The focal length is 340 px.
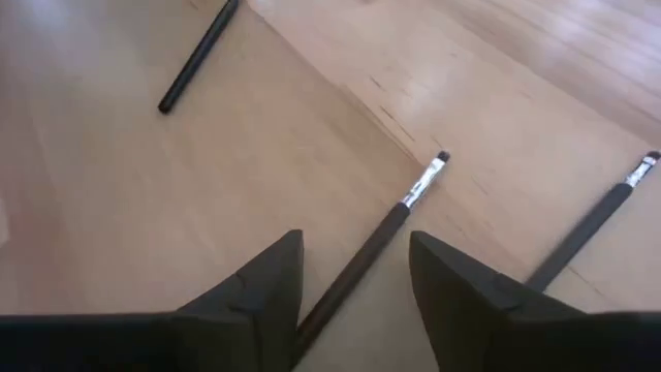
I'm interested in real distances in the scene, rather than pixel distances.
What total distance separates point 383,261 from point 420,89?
10.0 cm

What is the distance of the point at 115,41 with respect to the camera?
175mm

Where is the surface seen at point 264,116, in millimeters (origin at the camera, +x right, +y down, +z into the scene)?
(-28, -32, 150)

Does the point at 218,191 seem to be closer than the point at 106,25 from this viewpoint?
Yes

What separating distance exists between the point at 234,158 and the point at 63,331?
0.344 ft

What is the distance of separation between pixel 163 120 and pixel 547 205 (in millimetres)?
164

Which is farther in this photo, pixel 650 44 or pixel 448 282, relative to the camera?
pixel 650 44

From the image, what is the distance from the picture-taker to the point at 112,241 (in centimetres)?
11.0

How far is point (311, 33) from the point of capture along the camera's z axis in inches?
7.68

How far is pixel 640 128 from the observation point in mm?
168

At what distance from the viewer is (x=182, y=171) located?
129mm

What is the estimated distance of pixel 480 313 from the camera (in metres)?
0.067

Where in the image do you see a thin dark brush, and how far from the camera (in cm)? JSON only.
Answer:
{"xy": [398, 223], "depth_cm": 12.2}

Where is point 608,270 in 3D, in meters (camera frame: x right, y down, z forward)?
(0.101, 0.030, 0.118)

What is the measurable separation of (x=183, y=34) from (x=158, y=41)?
0.014 m

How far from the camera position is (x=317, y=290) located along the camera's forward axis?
0.106 m

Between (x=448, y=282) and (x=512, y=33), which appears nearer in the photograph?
(x=448, y=282)

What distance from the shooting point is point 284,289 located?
7.4cm
